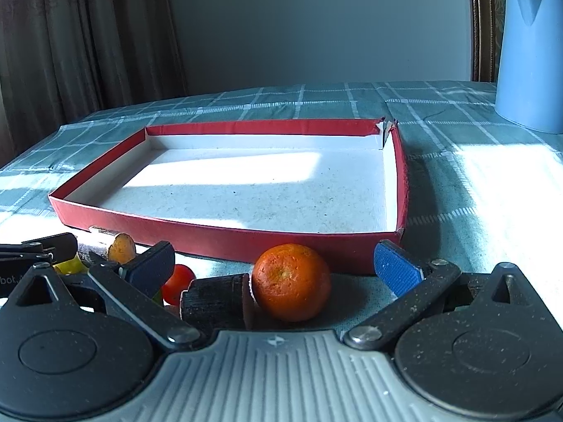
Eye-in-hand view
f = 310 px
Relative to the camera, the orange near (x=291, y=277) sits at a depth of 154 mm.
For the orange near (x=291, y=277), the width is 42 mm.
